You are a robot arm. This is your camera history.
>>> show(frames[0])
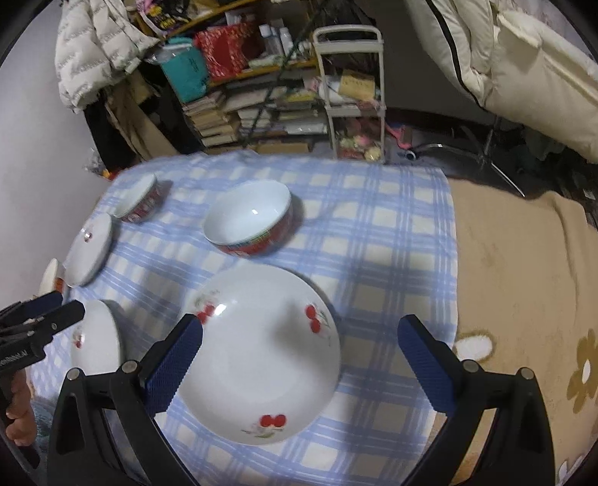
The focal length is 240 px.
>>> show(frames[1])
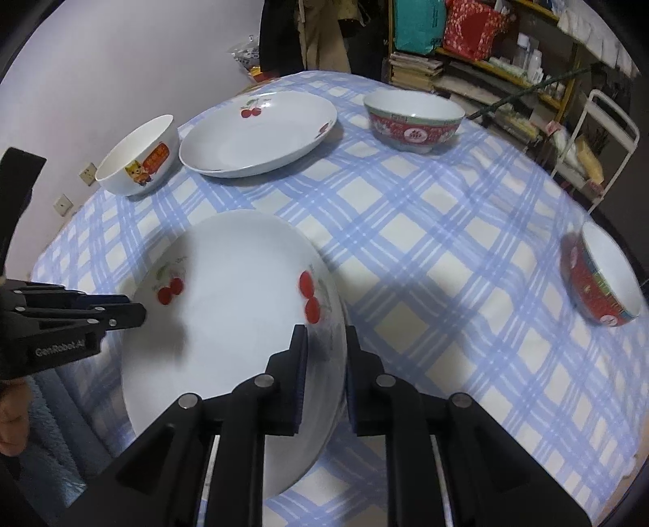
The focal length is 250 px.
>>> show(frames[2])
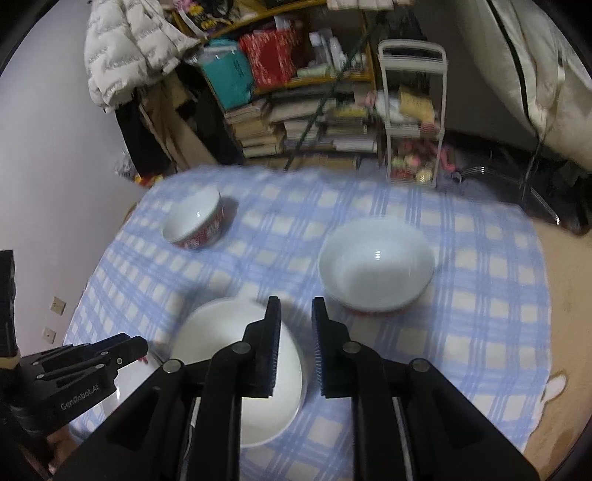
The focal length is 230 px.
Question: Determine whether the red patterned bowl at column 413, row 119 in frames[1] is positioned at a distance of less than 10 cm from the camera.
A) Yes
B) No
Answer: B) No

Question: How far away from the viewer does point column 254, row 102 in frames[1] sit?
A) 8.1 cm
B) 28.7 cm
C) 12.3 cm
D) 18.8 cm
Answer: B) 28.7 cm

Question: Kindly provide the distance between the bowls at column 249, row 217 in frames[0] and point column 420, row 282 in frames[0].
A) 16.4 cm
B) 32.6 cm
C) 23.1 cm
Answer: C) 23.1 cm

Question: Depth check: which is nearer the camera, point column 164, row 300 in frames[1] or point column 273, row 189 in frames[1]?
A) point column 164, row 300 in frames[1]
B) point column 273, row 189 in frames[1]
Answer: A) point column 164, row 300 in frames[1]

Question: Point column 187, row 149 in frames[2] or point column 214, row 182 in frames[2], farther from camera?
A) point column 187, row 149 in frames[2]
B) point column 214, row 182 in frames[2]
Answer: A) point column 187, row 149 in frames[2]

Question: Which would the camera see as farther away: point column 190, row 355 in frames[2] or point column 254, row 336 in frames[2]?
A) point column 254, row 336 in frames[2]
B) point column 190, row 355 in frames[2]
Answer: B) point column 190, row 355 in frames[2]

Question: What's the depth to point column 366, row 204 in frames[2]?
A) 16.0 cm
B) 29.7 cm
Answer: B) 29.7 cm

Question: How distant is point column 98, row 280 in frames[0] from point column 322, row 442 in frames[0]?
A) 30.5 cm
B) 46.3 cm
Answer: B) 46.3 cm

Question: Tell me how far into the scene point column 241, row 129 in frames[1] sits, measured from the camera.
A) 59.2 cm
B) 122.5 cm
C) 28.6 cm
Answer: C) 28.6 cm

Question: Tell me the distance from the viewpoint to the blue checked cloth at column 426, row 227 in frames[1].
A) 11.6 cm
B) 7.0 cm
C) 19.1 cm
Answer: C) 19.1 cm

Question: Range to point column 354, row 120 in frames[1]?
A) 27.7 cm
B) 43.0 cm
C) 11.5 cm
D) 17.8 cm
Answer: A) 27.7 cm

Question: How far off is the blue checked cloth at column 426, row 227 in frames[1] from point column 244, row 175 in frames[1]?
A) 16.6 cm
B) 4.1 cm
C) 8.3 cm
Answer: A) 16.6 cm

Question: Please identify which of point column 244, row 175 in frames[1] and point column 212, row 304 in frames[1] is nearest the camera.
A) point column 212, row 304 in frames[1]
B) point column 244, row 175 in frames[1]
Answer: A) point column 212, row 304 in frames[1]

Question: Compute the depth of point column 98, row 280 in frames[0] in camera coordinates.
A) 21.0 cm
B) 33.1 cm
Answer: B) 33.1 cm

